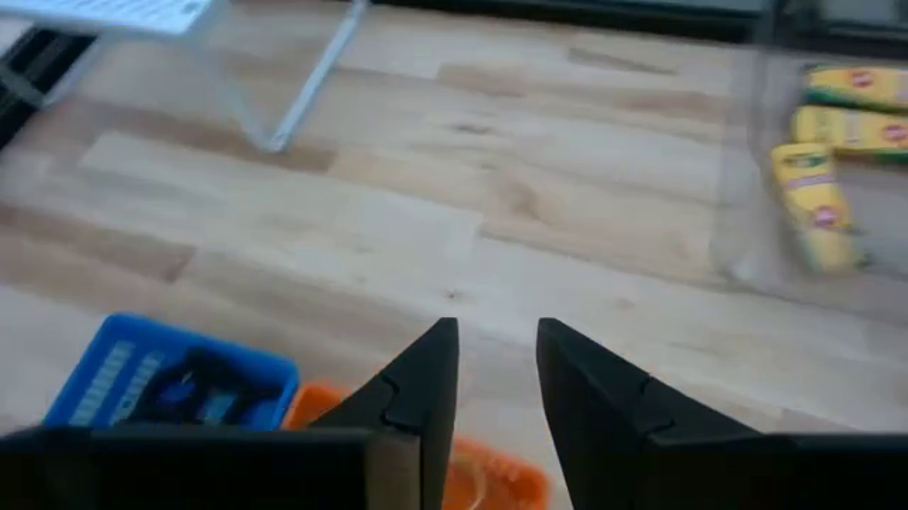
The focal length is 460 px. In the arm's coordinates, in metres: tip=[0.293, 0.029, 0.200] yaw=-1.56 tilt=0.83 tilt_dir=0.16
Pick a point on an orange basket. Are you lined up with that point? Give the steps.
Orange basket: at (493, 482)
Spot straight below the gripper: (527, 431)
Gap right in the image ~ -0.020 m
Gap up in the image ~ -0.031 m
Image right, in the arm's axes = (cos(yaw), sin(yaw)) = (cos(-1.56), sin(-1.56)) = (0.011, -1.000)
Image up, in the arm's axes = (-sin(yaw), cos(yaw)) = (1.000, 0.011)
Move = gap right * image right + gap up * image up = -0.020 * (0.011, -1.000) + (-0.031) * (1.000, 0.011) = (-0.031, 0.020) m
New position = tip + move = (0.293, 0.029) + (-0.031, 0.020) = (0.262, 0.049) m
Distance to move = sqrt((-0.031)**2 + 0.020**2) = 0.037 m
Lined up (within 0.02 m)? 0.037 >= 0.02, so no
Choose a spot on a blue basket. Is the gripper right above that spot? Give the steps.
Blue basket: at (136, 346)
Spot straight below the gripper: (527, 431)
Gap right in the image ~ -0.272 m
Gap up in the image ~ 0.057 m
Image right, in the arm's axes = (cos(yaw), sin(yaw)) = (cos(-1.56), sin(-1.56)) = (0.011, -1.000)
Image up, in the arm's axes = (-sin(yaw), cos(yaw)) = (1.000, 0.011)
Move = gap right * image right + gap up * image up = -0.272 * (0.011, -1.000) + 0.057 * (1.000, 0.011) = (0.054, 0.273) m
New position = tip + move = (0.293, 0.029) + (0.054, 0.273) = (0.347, 0.302) m
Distance to move = sqrt(0.054**2 + 0.273**2) = 0.278 m
Lined up (within 0.02 m)? 0.278 >= 0.02, so no
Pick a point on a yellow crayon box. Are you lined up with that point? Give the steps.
Yellow crayon box: at (817, 207)
Spot straight below the gripper: (527, 431)
Gap right in the image ~ 0.214 m
Gap up in the image ~ 0.143 m
Image right, in the arm's axes = (cos(yaw), sin(yaw)) = (cos(-1.56), sin(-1.56)) = (0.011, -1.000)
Image up, in the arm's axes = (-sin(yaw), cos(yaw)) = (1.000, 0.011)
Move = gap right * image right + gap up * image up = 0.214 * (0.011, -1.000) + 0.143 * (1.000, 0.011) = (0.145, -0.212) m
New position = tip + move = (0.293, 0.029) + (0.145, -0.212) = (0.438, -0.183) m
Distance to move = sqrt(0.145**2 + (-0.212)**2) = 0.257 m
Lined up (within 0.02 m)? 0.257 >= 0.02, so no
